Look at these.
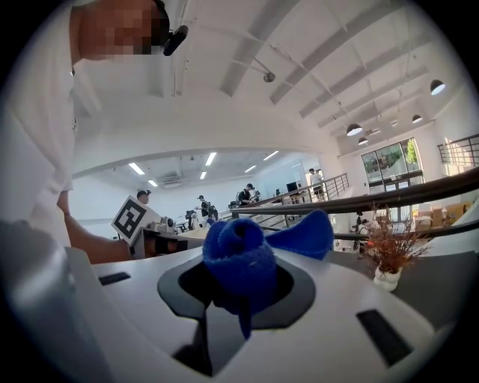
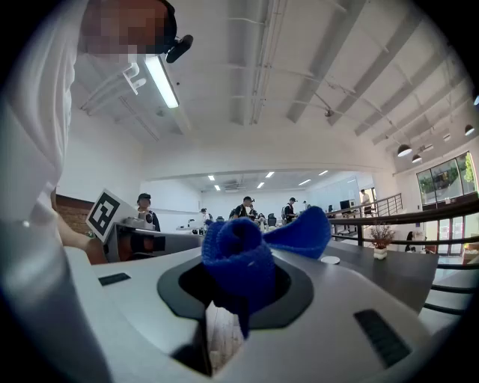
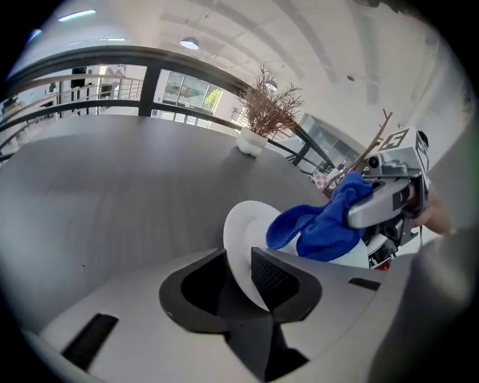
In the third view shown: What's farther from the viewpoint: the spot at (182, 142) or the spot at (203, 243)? The spot at (182, 142)
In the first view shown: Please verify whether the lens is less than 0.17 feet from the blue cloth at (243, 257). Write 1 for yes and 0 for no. 0
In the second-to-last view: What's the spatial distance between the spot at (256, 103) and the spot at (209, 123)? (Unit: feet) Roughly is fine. Approx. 4 feet
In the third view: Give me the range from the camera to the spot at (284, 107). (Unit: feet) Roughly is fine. Approx. 1 foot
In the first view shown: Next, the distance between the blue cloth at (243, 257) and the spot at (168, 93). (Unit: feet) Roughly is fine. Approx. 9 feet
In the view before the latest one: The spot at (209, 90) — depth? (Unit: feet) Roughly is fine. Approx. 6 feet
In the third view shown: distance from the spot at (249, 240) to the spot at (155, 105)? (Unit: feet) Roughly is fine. Approx. 2 feet
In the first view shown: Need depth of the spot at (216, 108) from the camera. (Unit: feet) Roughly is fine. Approx. 7 feet
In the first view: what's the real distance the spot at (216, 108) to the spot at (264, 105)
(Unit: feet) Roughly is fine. Approx. 5 feet
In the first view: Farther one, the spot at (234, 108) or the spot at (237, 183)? The spot at (237, 183)
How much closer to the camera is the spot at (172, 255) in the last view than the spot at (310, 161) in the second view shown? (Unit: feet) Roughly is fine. 8 feet
